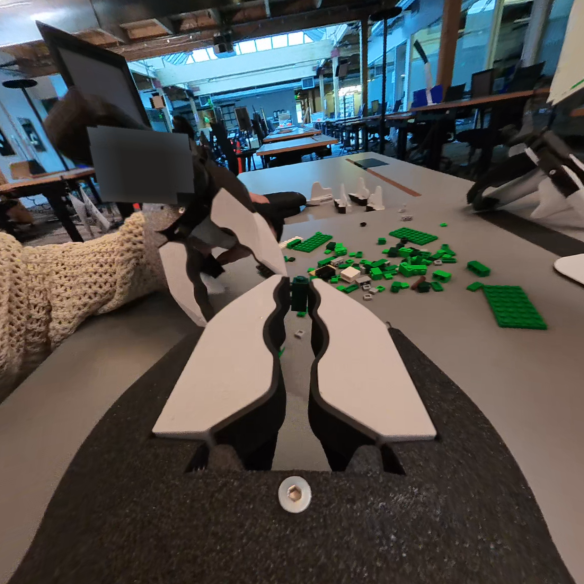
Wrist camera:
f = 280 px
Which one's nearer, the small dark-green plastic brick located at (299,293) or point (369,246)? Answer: The small dark-green plastic brick located at (299,293)
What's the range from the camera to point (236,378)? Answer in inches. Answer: ~3 in
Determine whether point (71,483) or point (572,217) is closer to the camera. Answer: Point (71,483)
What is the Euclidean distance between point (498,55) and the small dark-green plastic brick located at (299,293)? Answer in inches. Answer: ~282 in
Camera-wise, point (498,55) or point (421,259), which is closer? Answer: Point (421,259)
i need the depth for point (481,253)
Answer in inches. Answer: ~13 in
